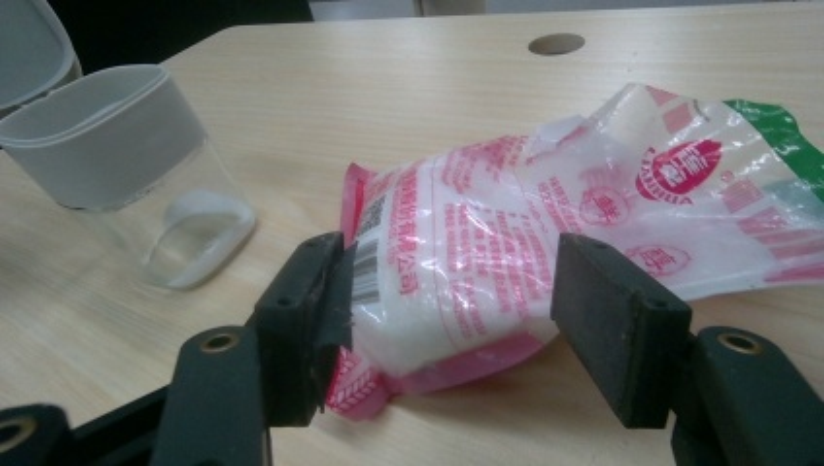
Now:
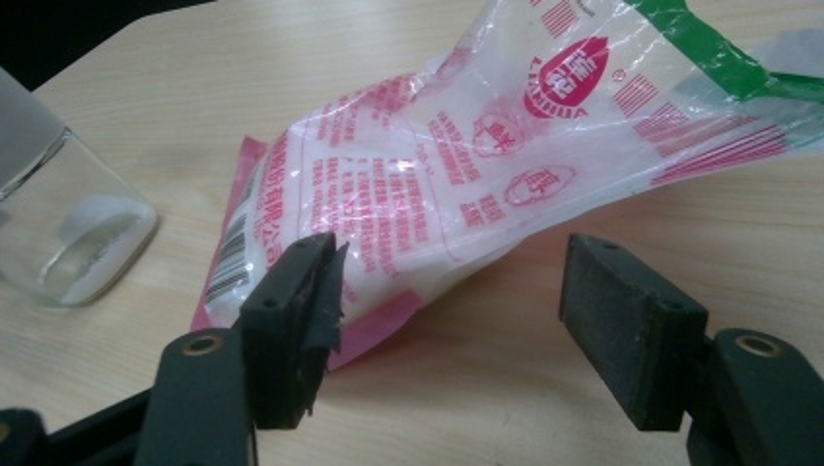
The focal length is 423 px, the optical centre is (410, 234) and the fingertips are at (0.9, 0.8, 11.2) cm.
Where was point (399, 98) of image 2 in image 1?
[510, 155]
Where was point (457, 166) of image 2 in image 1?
[567, 227]
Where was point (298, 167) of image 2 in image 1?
[429, 207]
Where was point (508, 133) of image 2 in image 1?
[615, 206]
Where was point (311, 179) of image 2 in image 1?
[443, 220]
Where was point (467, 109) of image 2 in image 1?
[578, 179]
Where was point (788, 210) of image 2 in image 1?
out of view
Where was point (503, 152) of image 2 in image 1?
[607, 222]
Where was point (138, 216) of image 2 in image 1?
[240, 217]
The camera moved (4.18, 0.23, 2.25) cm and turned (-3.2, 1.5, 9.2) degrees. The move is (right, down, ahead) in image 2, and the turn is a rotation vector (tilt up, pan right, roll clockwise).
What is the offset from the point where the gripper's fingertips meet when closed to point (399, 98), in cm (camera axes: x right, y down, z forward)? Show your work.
Same point in image 1: (510, 155)
Lens distortion: small
Corrected for the turn = (510, 155) rotated by (3.2, -1.5, -9.2) degrees = (484, 117)
Parallax in x = 484 - 399 = 85 px
Pixels from centre = 484 - 410 = 74 px
Depth = (focal length * move right - pixels from centre * move ahead) / parallax = (423 * 4.18 - 74 * 2.25) / 85 = (1768.14 - 166.5) / 85 = 1601.64 / 85 = 18.8 cm
Right of the camera = (x - centre x) * depth / focal length = (399 - 410) * 18.8 / 423 = -0.5 cm
Down from the camera = (y - centre y) * depth / focal length = (98 - 234) * 18.8 / 423 = -6.0 cm
From the fingertips = (right, down, depth) - fingertips = (-0.5, -6.0, 18.8) - (0.9, 0.8, 11.2) = (-1.4, -6.8, 7.6) cm
If I closed now, would that point be between the fingertips? no
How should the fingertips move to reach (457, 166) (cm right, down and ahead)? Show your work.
Same point in image 1: (567, 227)
Lens distortion: small
Corrected for the turn = (567, 227) rotated by (3.2, -1.5, -9.2) degrees = (550, 180)
Parallax in x = 550 - 457 = 93 px
Pixels from centre = 550 - 410 = 140 px
Depth = (focal length * move right - pixels from centre * move ahead) / parallax = (423 * 4.18 - 140 * 2.25) / 93 = (1768.14 - 315) / 93 = 1453.14 / 93 = 15.6 cm
Right of the camera = (x - centre x) * depth / focal length = (457 - 410) * 15.6 / 423 = 1.7 cm
Down from the camera = (y - centre y) * depth / focal length = (166 - 234) * 15.6 / 423 = -2.5 cm
From the fingertips = (right, down, depth) - fingertips = (1.7, -2.5, 15.6) - (0.9, 0.8, 11.2) = (0.8, -3.3, 4.4) cm
If I closed now, would that point be between the fingertips? no
